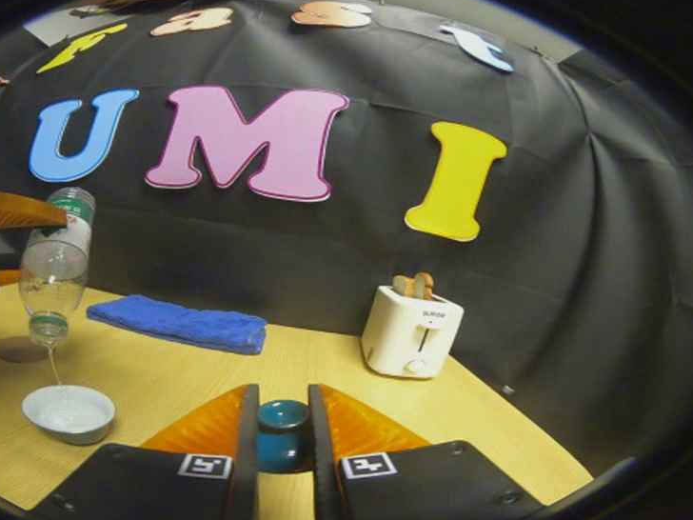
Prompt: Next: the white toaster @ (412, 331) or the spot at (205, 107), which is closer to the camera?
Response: the white toaster @ (412, 331)

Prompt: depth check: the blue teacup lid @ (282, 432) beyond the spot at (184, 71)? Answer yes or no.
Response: no

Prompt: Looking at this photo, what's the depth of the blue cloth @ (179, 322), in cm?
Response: 50.6 cm

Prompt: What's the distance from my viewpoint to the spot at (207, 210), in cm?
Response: 59.7 cm

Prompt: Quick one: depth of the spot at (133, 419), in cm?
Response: 21.2 cm

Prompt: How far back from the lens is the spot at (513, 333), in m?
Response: 0.717 m

